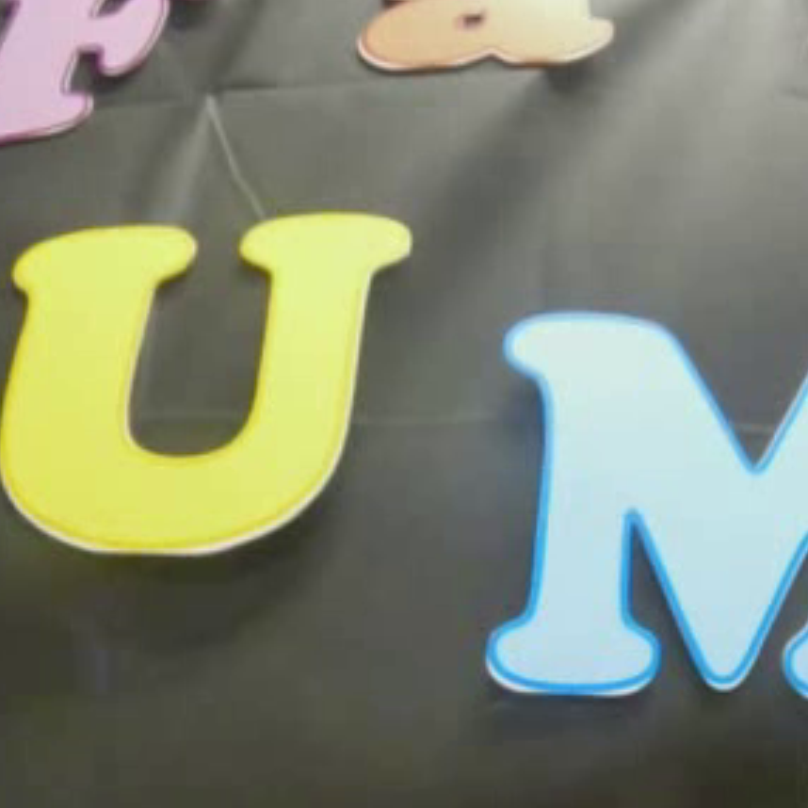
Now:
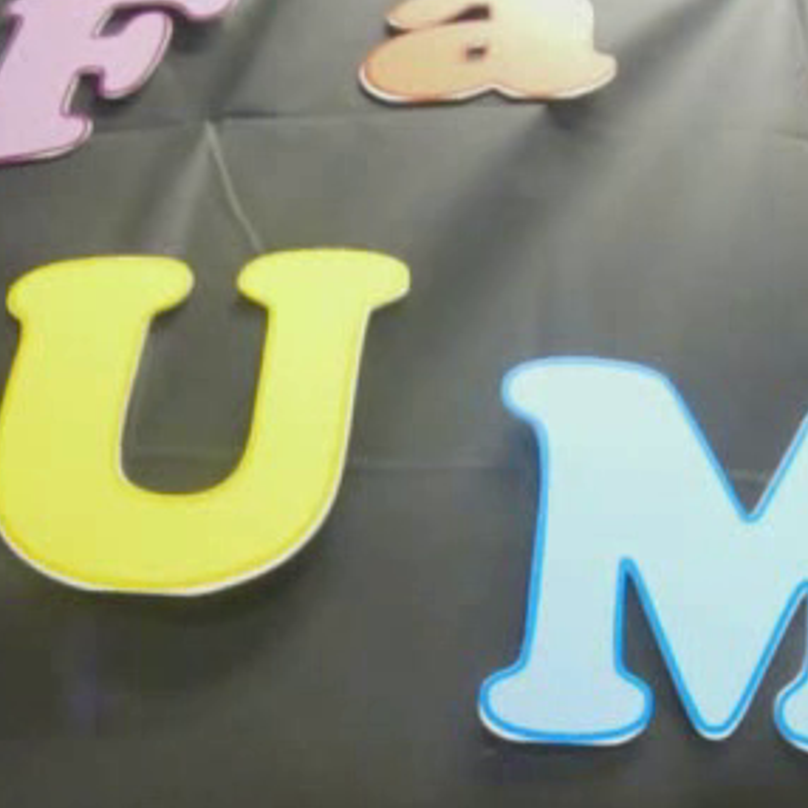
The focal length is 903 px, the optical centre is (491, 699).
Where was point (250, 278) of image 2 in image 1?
[252, 244]
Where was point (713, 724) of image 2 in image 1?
[721, 674]
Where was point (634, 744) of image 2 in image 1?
[643, 694]
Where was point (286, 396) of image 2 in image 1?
[291, 358]
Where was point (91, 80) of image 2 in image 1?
[90, 58]
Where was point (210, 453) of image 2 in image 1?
[217, 415]
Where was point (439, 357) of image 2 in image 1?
[442, 316]
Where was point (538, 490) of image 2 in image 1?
[543, 444]
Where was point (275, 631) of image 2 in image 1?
[285, 588]
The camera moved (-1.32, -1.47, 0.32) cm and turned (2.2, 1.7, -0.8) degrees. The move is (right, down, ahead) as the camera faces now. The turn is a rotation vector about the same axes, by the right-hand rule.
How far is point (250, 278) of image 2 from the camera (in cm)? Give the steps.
In image 1: (252, 244)
Lens distortion: too large to triangulate
Depth ≈ 70.5 cm
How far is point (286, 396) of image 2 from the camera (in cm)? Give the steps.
In image 1: (291, 358)
Lens distortion: too large to triangulate
Depth ≈ 70.9 cm
